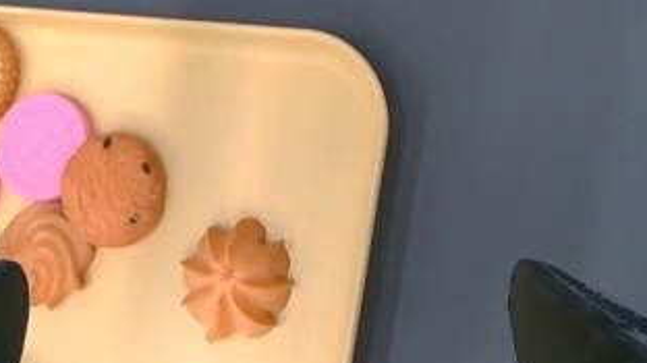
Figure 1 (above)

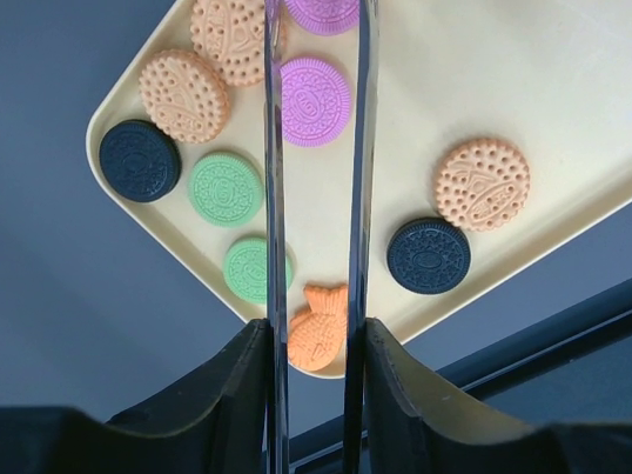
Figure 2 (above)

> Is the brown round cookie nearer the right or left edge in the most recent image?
Right
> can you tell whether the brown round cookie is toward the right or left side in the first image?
Left
